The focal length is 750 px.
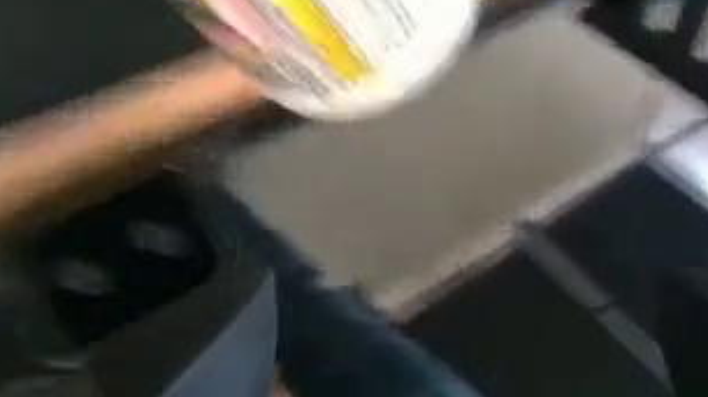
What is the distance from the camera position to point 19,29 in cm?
15.0

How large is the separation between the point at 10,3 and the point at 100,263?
56 millimetres

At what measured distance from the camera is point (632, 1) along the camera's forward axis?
28.8 centimetres

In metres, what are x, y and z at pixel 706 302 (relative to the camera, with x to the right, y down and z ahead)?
(0.042, 0.012, 0.088)

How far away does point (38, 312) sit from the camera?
0.526 ft

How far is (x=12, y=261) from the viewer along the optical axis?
0.168 meters

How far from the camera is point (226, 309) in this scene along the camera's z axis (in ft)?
0.292

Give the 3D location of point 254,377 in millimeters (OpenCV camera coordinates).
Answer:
(-13, 23, 99)

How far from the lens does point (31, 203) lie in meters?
0.178

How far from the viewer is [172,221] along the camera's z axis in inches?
6.79

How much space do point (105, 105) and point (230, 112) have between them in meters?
0.035

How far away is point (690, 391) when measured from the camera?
9.3 centimetres

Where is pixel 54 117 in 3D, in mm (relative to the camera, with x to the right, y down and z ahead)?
(-65, -18, 167)

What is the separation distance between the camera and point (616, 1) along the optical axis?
28.2 centimetres
